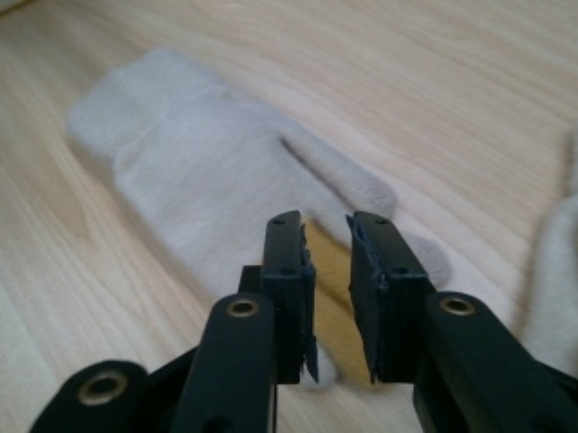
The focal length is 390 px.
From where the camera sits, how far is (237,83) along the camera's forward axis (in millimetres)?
225

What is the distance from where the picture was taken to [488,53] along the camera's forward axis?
22.7 centimetres

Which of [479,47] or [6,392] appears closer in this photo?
[6,392]

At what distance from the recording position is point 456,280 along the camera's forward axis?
0.527ft

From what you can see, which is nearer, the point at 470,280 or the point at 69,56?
the point at 470,280

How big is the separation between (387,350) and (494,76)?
0.658 feet

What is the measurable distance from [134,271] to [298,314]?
0.385 ft

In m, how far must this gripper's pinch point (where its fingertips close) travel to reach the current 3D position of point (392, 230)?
0.03

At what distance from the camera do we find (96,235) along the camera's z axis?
18.0 cm

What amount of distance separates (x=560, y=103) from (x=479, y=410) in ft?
0.70

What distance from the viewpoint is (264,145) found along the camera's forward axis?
6.68 inches

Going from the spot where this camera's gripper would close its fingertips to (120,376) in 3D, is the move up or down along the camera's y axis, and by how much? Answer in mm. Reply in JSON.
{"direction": "down", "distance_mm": 17}

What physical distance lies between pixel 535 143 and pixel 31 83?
11.16 inches

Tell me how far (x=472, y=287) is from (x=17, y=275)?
195mm

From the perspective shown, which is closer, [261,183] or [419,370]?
[419,370]

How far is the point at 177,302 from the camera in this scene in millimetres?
162

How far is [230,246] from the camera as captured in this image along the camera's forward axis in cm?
15.7

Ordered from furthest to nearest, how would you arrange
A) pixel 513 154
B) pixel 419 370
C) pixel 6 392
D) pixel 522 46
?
pixel 522 46 > pixel 513 154 > pixel 6 392 > pixel 419 370

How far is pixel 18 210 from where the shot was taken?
7.47 inches

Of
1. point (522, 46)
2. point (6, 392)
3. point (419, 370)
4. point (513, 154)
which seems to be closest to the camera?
point (419, 370)

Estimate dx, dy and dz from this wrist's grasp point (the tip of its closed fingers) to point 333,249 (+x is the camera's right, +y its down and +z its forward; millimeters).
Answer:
(7, 6, 40)

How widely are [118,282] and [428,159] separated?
6.07 inches

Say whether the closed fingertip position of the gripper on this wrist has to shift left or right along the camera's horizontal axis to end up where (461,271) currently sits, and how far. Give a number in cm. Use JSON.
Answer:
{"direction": "right", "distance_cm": 6.2}

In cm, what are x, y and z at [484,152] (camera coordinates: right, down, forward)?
(9.7, -3.2, 19.2)

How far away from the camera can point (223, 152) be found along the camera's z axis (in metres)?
0.17

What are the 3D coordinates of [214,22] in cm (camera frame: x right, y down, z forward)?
(-4.9, -12.6, 25.5)

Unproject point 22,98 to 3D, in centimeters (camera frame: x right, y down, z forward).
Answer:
(-15.5, -6.9, 22.9)
